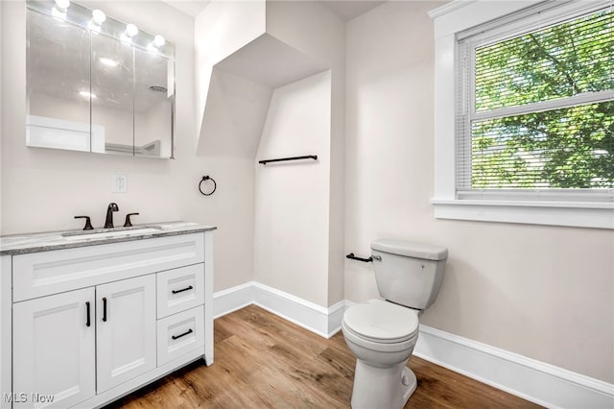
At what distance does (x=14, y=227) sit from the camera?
4.89ft

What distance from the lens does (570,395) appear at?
4.42 ft

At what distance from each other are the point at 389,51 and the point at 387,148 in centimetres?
69

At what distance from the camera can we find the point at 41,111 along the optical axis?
1541 mm

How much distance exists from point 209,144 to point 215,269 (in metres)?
1.08

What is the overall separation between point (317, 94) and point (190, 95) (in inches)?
40.5

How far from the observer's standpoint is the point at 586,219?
1290 millimetres

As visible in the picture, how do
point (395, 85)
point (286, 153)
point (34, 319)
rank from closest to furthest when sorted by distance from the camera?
point (34, 319)
point (395, 85)
point (286, 153)

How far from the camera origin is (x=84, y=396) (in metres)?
1.29

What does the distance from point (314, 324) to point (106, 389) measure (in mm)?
1332

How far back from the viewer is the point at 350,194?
2188 mm

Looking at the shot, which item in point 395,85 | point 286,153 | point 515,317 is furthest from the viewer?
point 286,153

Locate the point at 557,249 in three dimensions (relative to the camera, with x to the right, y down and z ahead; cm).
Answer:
(128, 23, 138)

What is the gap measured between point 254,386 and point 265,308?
99cm

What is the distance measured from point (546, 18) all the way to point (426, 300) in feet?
5.43

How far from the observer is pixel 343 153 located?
7.22 feet

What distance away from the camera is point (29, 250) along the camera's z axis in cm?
113

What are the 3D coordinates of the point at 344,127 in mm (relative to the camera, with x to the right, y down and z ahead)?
(309, -629, 2197)

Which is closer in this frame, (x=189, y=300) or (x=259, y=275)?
(x=189, y=300)

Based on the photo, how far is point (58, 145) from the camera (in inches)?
62.1

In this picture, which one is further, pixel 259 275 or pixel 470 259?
pixel 259 275

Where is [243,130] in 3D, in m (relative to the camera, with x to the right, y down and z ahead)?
(-0.57, -0.67, 2.42)
